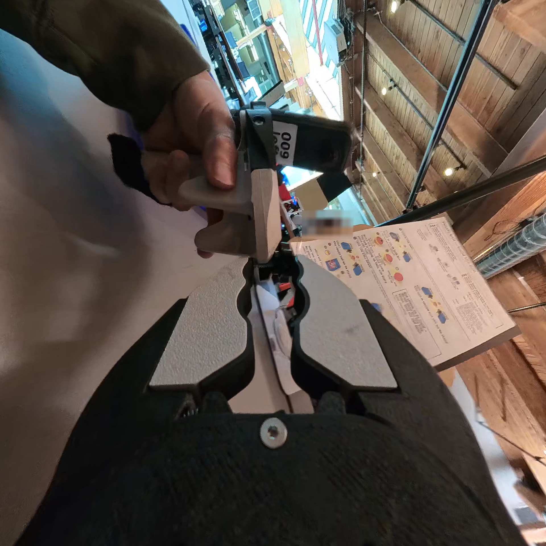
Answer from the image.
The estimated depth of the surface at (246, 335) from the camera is 78 millimeters.
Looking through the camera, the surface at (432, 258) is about 504 millimeters away.
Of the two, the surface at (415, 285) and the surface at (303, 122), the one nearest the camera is the surface at (303, 122).
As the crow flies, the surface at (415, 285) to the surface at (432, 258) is 98 millimeters.
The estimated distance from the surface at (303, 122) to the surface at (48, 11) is 177 millimeters.
